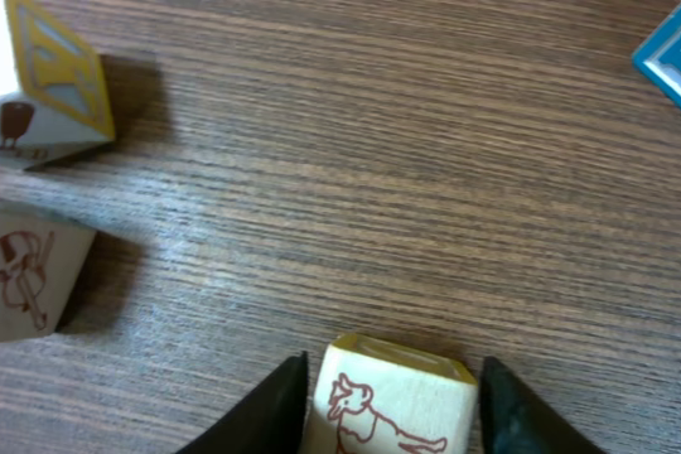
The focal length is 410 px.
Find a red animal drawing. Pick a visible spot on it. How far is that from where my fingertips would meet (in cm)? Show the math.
Where the fingertips would meet: pixel (392, 376), depth ≈ 9.5 cm
Red animal drawing: pixel (20, 252), depth ≈ 9.2 cm
Ahead = object depth - fingertip depth = 9.2 - 9.5 = -0.3 cm
Right of the fingertips ≈ -8.5 cm
Down from the fingertips ≈ -2.9 cm
Total distance = √(ahead² + right² + down²) = √((-0.3)² + (-8.5)² + (-2.9)²) = 9.0 cm
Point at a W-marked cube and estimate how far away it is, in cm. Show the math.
Position in the image: (395, 397)
Edges: (315, 391), (470, 421)
Size in the image = √((470 - 315)² + (421 - 391)²) = 158 px
Real size ≈ 2.9 cm
Distance from the camera = focal length × real size / size in the image = 410 × 2.9 / 158 = 7.5 cm
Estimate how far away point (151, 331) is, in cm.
10.9
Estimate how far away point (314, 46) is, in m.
0.121
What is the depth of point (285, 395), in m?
0.076
